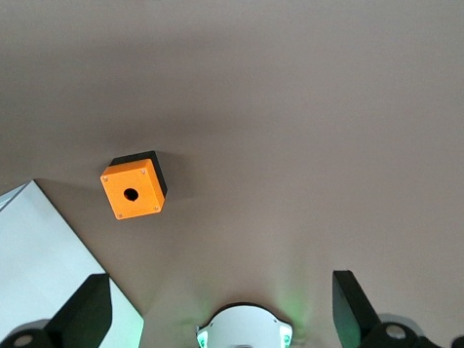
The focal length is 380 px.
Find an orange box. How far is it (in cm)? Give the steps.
Position in the image: (133, 180)
Edges: (128, 156), (140, 215)
Span in pixels = √((140 − 128)² + (215 − 156)²) = 60 px
Physical span ≈ 9.5 cm
Distance from the camera = focal length × physical span / span in pixels = 380 × 9.5 / 60 = 60.2 cm
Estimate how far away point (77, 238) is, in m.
0.66
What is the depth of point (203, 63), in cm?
55.5
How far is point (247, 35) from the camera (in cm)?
54.1
